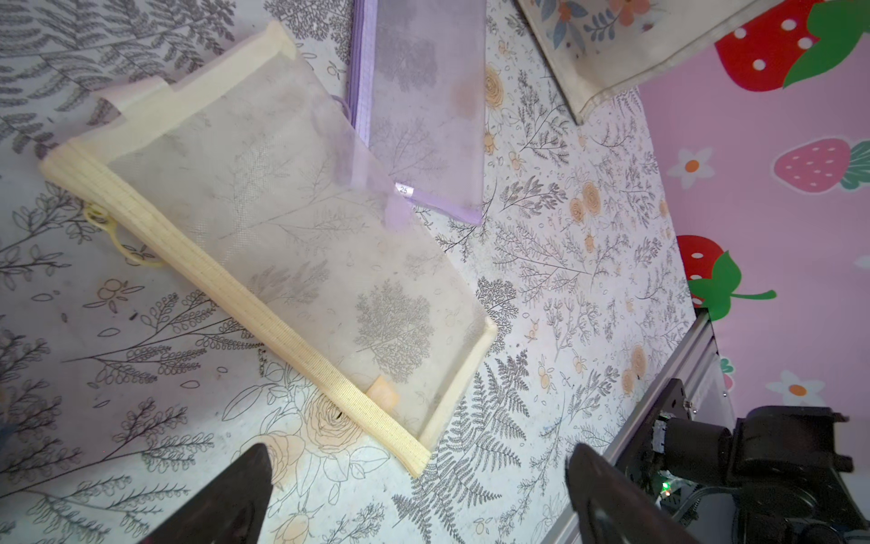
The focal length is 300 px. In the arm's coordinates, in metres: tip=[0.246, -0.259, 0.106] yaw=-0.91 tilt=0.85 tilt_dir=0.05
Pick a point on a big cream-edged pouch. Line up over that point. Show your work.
Big cream-edged pouch: pixel (231, 167)
Where the gripper would land: (341, 409)
Offset right in the picture ≈ -0.062 m
Offset up in the picture ≈ 0.118 m
Picture right, in the arm's axes = (cos(yaw), sin(yaw)) = (cos(-0.91), sin(-0.91)) = (0.614, -0.790)
Picture up, in the arm's axes = (-sin(yaw), cos(yaw)) = (0.790, 0.614)
Move = offset right * picture right + offset up * picture up = -0.062 * (0.614, -0.790) + 0.118 * (0.790, 0.614) = (0.055, 0.121) m
Goal = tip + move = (0.246, -0.259) + (0.055, 0.121) = (0.301, -0.138) m
Distance to move = sqrt(0.055^2 + 0.121^2) = 0.133 m
Lined up before the move (within 0.02 m)? 0.133 >= 0.02, so no
